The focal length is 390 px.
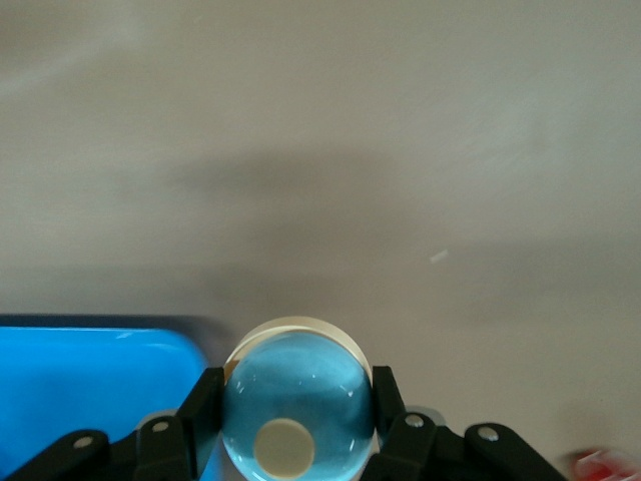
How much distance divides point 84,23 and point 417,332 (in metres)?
0.35

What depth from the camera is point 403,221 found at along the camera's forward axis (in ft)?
0.95

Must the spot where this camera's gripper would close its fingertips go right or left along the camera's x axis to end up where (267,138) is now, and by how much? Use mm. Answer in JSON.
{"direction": "left", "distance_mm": 30}

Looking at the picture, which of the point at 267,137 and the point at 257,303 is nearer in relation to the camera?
the point at 267,137

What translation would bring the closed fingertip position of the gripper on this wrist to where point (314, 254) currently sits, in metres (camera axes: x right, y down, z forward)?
(0.005, -0.050, 0.140)

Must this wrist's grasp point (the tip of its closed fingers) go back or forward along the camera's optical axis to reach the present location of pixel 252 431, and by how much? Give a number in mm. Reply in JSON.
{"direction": "back", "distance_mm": 36}

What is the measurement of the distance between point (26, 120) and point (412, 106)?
30.9 cm

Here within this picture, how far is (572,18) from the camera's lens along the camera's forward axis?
0.816ft

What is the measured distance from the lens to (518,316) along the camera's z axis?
292mm

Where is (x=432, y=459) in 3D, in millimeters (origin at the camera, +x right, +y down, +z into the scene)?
(28, 56, 100)

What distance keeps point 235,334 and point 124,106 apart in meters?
0.20

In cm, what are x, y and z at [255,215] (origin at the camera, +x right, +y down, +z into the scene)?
(-5.2, -2.1, 30.5)

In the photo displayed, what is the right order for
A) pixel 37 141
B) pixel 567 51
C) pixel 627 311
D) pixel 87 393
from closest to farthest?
pixel 567 51 < pixel 627 311 < pixel 37 141 < pixel 87 393

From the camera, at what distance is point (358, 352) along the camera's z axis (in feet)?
0.49

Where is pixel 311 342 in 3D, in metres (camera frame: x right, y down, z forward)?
(-0.004, 0.036, 0.139)

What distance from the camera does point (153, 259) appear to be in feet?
1.06

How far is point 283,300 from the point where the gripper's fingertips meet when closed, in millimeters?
154

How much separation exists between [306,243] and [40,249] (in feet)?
0.78

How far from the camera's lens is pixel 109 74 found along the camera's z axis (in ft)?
0.98

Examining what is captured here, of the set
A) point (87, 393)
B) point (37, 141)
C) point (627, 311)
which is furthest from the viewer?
point (87, 393)

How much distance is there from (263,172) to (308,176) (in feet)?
0.12

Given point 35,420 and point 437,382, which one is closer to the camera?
point 437,382

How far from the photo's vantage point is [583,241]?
27.5 centimetres

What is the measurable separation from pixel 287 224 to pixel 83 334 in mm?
189

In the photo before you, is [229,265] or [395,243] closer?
[395,243]

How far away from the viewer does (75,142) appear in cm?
31.3

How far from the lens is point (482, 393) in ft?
1.01
